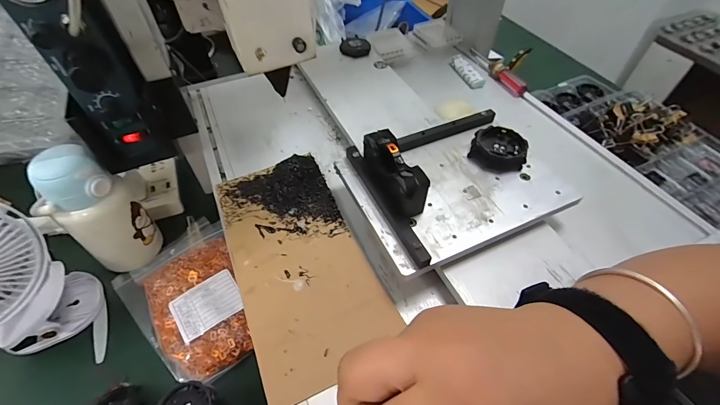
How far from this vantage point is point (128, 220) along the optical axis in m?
0.436

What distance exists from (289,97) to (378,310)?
335 mm

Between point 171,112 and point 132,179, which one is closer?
point 171,112

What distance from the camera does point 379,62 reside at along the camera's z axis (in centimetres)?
51.4

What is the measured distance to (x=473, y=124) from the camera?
0.390m

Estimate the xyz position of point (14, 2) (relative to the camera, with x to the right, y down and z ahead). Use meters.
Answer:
(-0.286, -0.166, 0.284)

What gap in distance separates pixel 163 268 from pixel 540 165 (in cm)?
48.1

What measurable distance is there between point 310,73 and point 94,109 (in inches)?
10.21

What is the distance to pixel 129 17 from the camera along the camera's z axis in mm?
337

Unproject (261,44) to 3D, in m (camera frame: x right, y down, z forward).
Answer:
(-0.069, -0.110, 0.238)

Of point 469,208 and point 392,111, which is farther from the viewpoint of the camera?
point 392,111

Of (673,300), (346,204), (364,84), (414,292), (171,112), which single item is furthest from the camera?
(364,84)

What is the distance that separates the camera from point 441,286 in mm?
308

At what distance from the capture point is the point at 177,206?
21.05 inches

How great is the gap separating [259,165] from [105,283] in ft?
0.926

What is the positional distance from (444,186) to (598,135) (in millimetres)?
349

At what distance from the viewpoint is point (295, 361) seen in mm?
270

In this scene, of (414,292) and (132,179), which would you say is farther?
(132,179)

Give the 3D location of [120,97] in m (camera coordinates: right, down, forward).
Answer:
(-0.258, -0.113, 0.371)

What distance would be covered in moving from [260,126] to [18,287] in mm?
333

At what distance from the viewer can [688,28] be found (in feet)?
2.790

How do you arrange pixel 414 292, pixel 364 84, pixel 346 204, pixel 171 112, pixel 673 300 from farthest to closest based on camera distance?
1. pixel 364 84
2. pixel 171 112
3. pixel 346 204
4. pixel 414 292
5. pixel 673 300

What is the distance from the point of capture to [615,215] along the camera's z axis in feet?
1.211
